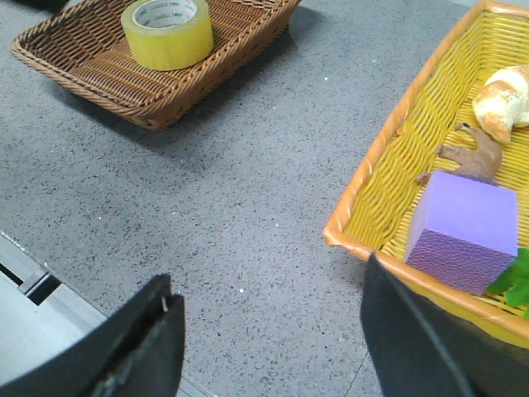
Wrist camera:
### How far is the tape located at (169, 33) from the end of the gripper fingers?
44.4 centimetres

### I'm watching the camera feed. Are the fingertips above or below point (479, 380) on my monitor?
above

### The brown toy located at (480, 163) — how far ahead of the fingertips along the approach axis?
25.3 centimetres

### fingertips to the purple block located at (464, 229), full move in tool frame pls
right 13.4 centimetres; down 5.4 centimetres; forward 15.7 centimetres

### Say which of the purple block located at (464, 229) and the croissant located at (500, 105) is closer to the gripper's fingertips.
the purple block

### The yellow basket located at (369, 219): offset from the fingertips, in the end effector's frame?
right 8.2 centimetres; down 6.7 centimetres; forward 20.0 centimetres

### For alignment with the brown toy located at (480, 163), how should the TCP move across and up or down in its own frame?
right 19.0 centimetres; down 3.6 centimetres

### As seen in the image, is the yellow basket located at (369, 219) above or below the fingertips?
above

